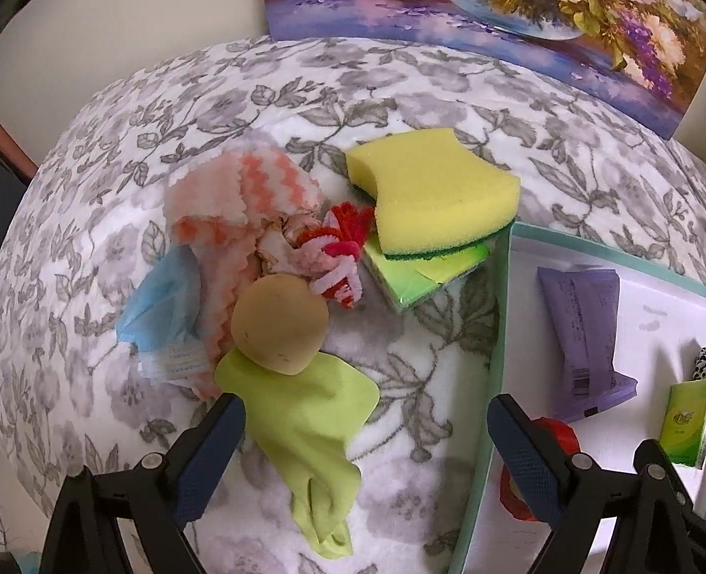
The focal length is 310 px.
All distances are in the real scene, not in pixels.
point (343, 281) to point (178, 410) straight line - 14.1 cm
point (393, 532) to point (547, 329) straight line - 15.7 cm
point (382, 180) to point (572, 232) straight line - 15.6 cm
